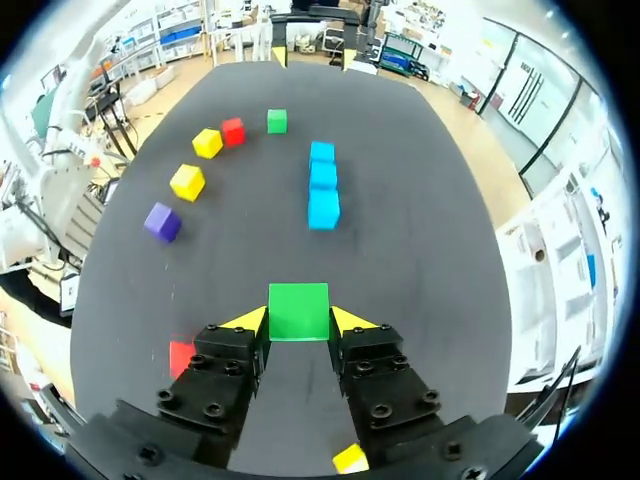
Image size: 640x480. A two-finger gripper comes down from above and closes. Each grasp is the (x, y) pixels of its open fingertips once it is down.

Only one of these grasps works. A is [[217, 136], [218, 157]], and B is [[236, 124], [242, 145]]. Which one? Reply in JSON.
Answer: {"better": "B", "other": "slips"}

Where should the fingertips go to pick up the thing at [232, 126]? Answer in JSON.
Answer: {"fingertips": [[217, 131], [257, 135]]}

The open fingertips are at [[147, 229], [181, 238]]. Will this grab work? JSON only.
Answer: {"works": true}

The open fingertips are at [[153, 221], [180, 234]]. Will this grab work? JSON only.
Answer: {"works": true}

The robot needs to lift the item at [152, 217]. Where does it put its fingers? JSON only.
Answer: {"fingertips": [[153, 245], [178, 210]]}

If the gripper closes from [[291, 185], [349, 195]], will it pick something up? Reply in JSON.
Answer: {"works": true}

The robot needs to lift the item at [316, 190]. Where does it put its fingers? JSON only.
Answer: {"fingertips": [[300, 183], [341, 187]]}

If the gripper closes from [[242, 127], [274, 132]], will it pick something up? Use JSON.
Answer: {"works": false, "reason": "finger_hits_object"}

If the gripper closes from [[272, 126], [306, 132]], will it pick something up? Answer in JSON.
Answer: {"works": false, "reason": "finger_hits_object"}

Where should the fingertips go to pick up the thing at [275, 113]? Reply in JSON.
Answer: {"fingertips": [[262, 125], [292, 125]]}

